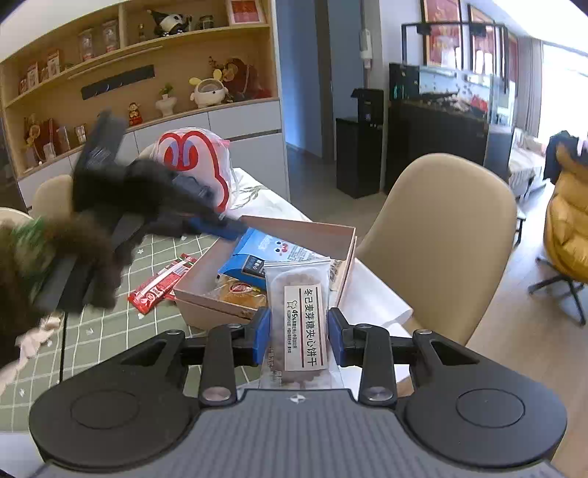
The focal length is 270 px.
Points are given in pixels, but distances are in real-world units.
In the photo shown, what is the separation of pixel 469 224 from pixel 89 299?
65.2cm

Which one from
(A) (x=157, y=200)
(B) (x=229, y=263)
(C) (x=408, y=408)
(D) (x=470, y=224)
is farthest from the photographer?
(D) (x=470, y=224)

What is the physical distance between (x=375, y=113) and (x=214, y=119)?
145.2 centimetres

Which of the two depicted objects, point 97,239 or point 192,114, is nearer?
point 97,239

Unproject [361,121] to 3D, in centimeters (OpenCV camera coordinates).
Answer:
(56.6, -111.8, 218.6)

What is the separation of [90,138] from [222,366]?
0.222m

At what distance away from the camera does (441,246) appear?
1.916ft

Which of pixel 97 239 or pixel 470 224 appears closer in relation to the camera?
pixel 97 239

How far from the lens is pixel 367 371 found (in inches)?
2.60

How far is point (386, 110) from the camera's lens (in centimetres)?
208.3

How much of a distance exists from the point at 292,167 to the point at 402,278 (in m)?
2.762

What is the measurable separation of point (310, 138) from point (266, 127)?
6.775ft

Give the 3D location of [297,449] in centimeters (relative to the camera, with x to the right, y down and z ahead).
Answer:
(0.0, 3.7, 4.1)

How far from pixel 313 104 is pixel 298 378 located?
11.468ft

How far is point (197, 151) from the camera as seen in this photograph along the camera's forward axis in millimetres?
523

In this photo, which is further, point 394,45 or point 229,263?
point 394,45

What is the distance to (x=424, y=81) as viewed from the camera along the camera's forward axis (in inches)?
71.95

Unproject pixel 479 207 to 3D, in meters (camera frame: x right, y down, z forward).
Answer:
(0.398, -0.091, 0.497)

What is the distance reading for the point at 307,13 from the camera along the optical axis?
2.401 metres

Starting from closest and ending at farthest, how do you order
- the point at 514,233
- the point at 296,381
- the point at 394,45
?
the point at 296,381 < the point at 514,233 < the point at 394,45

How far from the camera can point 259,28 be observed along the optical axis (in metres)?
1.210

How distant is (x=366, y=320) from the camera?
1.127ft

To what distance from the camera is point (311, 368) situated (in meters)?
0.120
